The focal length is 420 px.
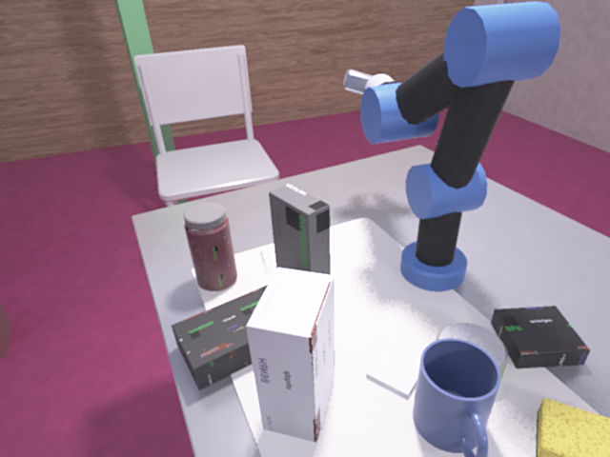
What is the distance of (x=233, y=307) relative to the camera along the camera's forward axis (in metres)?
0.59

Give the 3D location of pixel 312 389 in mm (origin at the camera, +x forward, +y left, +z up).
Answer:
(412, -7, -158)

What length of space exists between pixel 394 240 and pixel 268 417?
0.42 meters

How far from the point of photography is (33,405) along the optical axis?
51.35 inches

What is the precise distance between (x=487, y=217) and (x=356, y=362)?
1.502 feet

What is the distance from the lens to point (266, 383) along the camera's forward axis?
42.7 centimetres

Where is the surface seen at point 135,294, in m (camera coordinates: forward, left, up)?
(1.725, 0.693, -0.271)

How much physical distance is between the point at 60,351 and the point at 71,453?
425 mm

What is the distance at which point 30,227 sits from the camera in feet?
7.29

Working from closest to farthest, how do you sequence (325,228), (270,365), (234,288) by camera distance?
(270,365), (325,228), (234,288)

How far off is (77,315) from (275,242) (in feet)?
4.40

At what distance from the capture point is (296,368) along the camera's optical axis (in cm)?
40.1

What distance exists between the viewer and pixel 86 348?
4.885 ft

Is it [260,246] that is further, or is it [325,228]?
[260,246]

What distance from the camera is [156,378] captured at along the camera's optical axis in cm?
136.9

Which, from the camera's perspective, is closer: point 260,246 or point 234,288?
point 234,288

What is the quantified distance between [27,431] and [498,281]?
53.13 inches

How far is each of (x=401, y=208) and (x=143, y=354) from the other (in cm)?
106.6

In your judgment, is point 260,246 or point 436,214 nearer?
point 436,214

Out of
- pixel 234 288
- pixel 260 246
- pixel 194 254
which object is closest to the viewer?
pixel 194 254

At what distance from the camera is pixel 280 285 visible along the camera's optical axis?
0.43m

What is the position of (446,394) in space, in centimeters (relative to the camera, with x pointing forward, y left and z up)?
(40.3, -13.5, -15.9)

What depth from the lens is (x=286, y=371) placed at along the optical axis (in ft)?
1.34
